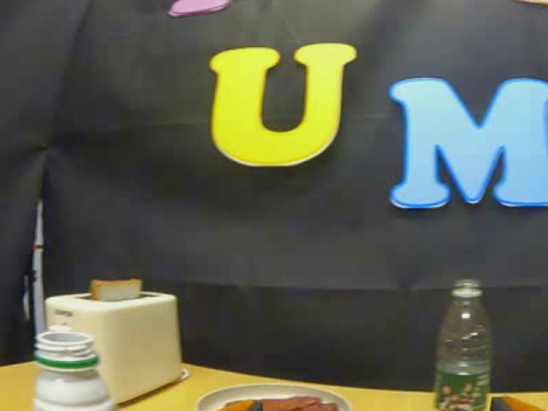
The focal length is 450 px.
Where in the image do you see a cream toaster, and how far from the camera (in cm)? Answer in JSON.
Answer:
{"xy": [118, 342], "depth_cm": 55.7}

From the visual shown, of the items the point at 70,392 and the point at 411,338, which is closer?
the point at 70,392

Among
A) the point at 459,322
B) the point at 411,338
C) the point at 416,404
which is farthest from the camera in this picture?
the point at 411,338

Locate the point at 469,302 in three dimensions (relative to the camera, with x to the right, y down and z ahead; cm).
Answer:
(21.2, 12.3, 45.7)

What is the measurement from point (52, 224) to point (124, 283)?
1.602 feet

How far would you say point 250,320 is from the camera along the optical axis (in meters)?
0.845

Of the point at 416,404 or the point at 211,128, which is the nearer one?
the point at 416,404

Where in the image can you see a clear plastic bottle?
(462, 370)

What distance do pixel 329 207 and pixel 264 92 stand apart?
1.043 feet

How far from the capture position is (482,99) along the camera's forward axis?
80.0 centimetres

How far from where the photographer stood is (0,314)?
89.6cm

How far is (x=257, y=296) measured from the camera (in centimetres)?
84.9

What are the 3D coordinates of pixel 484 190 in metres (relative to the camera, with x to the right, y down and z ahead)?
(0.382, -0.034, 0.769)

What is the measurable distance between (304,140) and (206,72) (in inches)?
12.21

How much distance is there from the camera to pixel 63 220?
1018mm

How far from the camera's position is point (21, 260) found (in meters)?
0.962

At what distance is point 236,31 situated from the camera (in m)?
0.992

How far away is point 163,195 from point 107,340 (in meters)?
0.468

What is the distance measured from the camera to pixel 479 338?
16.86 inches
